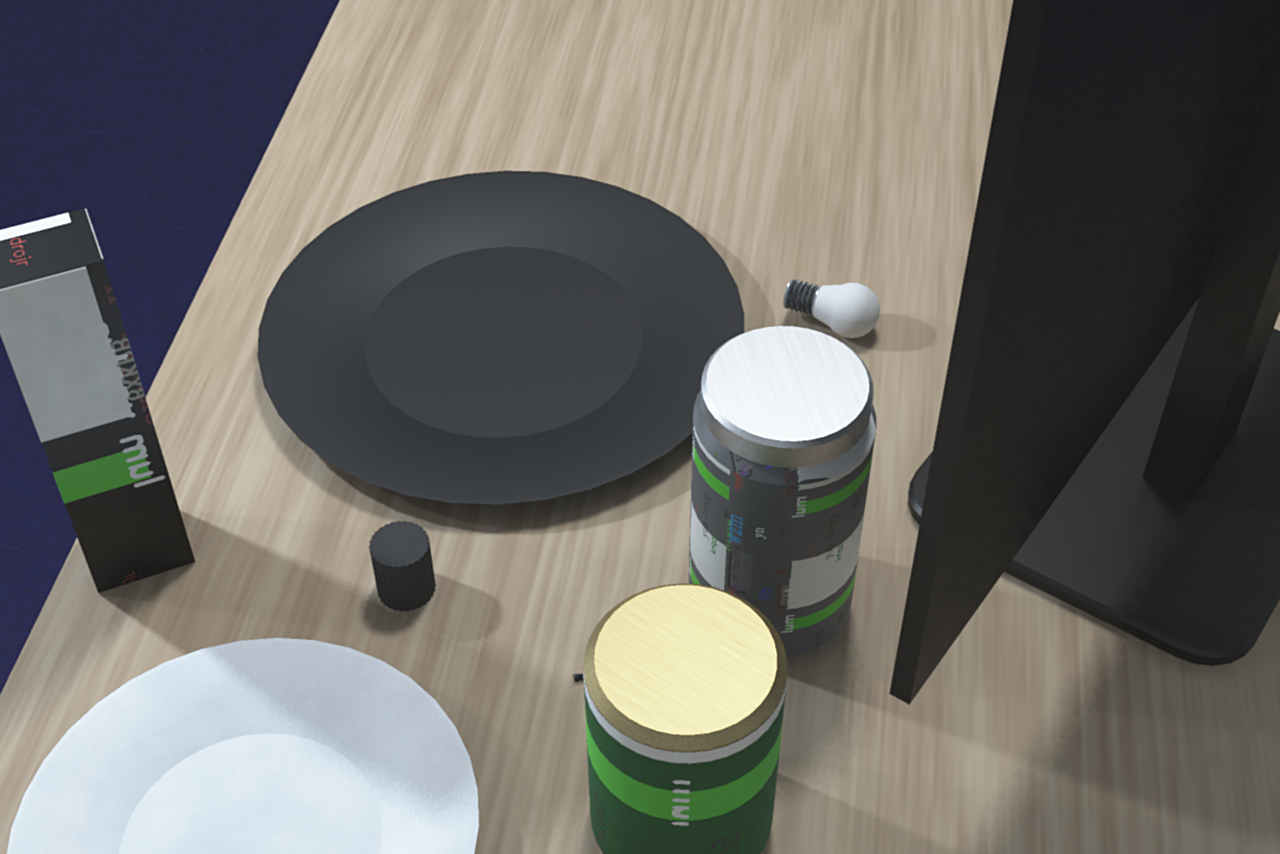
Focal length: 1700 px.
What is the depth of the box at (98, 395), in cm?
66.2
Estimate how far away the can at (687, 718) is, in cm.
60.7
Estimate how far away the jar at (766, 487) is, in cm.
68.6
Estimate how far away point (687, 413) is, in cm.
83.4
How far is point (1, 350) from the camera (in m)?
1.881
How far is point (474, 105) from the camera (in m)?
1.032
